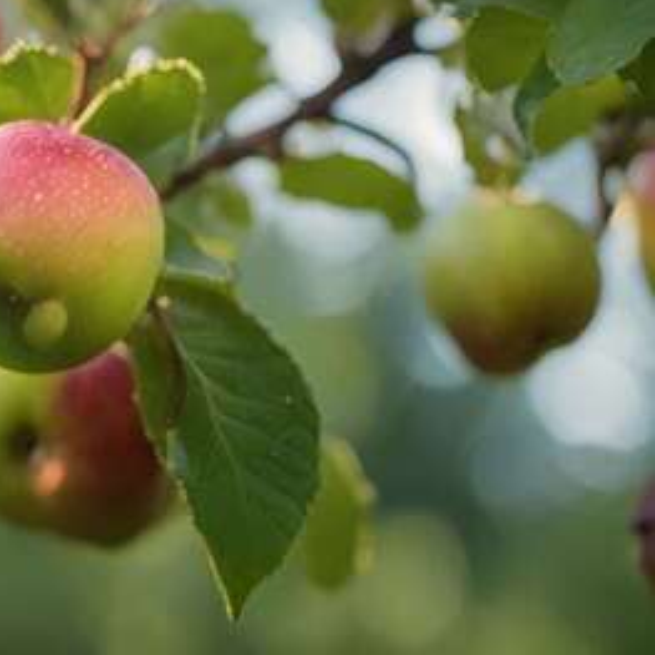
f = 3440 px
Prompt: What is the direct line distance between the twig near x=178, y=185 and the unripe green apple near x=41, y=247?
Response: A string stretched from the twig near x=178, y=185 to the unripe green apple near x=41, y=247 would measure 6.9 inches.

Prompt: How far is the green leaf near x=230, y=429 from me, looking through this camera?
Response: In this image, the depth of the green leaf near x=230, y=429 is roughly 34.5 inches.

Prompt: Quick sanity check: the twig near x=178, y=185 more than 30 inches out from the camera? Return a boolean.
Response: True

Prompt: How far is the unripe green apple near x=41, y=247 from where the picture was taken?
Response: The depth of the unripe green apple near x=41, y=247 is 32.0 inches.

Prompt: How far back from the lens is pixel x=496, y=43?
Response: The estimated depth of pixel x=496, y=43 from the camera is 34.8 inches.

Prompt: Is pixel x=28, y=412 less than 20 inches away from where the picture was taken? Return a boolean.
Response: False

